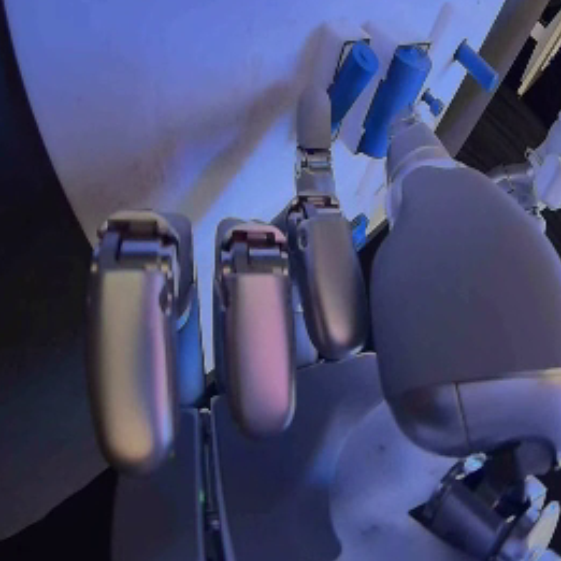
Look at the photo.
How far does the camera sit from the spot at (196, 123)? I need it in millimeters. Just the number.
106

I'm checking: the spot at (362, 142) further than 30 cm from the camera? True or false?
False.

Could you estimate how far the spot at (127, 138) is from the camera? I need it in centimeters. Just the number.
9.3

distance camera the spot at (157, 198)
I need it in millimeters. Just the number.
122

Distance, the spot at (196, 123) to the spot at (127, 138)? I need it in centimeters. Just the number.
2.7

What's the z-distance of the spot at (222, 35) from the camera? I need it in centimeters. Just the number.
8.5

